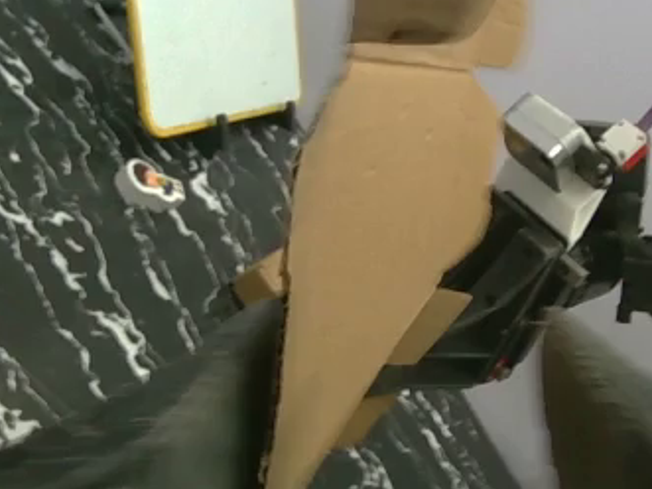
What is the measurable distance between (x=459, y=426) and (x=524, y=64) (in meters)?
0.383

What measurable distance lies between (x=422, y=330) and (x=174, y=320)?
20.6 cm

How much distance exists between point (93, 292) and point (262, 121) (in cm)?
35.9

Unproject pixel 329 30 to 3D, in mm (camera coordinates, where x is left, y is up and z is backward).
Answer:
(-6, 253, -914)

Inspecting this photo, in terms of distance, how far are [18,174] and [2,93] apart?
68mm

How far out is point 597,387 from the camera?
10.0 cm

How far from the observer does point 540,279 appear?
0.394 metres

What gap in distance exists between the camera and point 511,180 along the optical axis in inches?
15.84

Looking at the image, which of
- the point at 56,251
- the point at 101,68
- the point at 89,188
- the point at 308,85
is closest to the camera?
the point at 56,251

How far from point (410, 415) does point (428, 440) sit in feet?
0.095

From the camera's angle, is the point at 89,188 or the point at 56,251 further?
the point at 89,188

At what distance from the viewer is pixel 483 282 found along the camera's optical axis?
39.8 centimetres

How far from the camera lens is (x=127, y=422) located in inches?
3.60

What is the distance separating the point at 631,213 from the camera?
45.1cm

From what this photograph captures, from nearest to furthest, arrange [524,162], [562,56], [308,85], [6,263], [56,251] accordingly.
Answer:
[524,162] < [6,263] < [56,251] < [562,56] < [308,85]

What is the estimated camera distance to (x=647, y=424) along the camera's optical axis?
0.277 feet

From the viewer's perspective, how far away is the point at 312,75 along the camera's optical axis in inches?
36.44

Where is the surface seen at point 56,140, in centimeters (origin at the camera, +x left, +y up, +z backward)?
(18.3, 7.1, -55.1)

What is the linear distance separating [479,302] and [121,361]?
0.728 ft

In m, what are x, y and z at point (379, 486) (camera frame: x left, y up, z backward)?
(-0.043, -0.189, -0.607)

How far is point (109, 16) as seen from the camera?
2.277 ft

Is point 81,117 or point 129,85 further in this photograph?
point 129,85

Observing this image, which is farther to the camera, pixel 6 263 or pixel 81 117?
pixel 81 117
